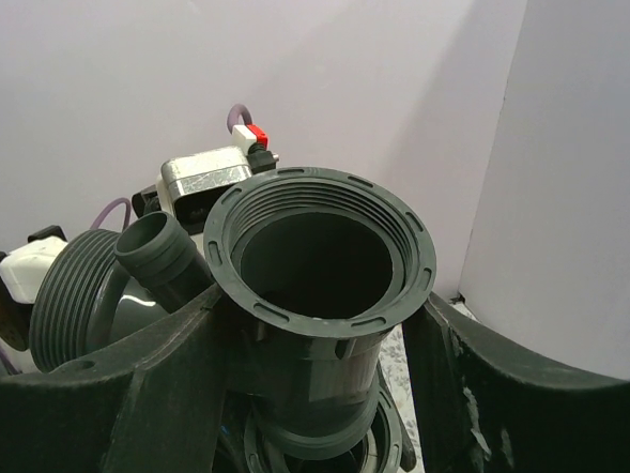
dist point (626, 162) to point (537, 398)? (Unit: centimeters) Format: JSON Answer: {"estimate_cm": 78.8}
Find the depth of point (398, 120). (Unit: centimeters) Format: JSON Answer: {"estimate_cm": 83.4}
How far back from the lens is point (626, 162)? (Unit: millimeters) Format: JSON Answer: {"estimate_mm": 661}
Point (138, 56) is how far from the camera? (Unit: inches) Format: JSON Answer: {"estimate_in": 25.7}
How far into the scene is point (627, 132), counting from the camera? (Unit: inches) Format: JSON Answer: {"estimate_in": 25.7}
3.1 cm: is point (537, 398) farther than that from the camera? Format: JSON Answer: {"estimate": true}
